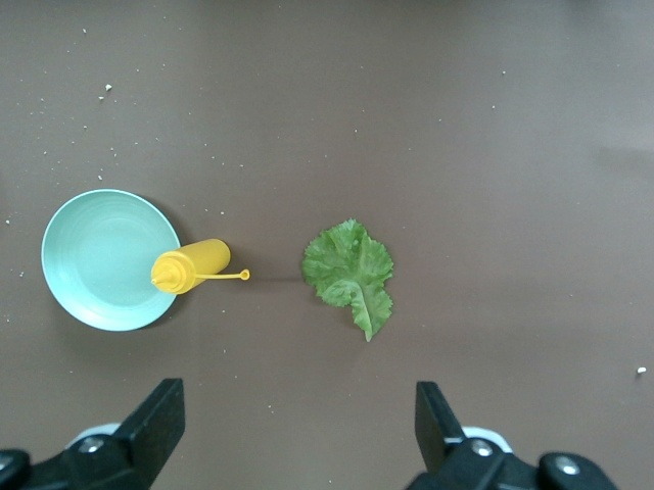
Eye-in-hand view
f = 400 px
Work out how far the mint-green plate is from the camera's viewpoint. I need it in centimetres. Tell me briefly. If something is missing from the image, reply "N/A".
Estimated at 56.1 cm.
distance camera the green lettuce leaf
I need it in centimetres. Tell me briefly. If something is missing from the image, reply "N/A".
Approximately 54.9 cm.
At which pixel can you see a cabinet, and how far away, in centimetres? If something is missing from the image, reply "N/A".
N/A
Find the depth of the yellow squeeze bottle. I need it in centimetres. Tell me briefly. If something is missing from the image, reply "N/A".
About 41.4 cm from the camera.
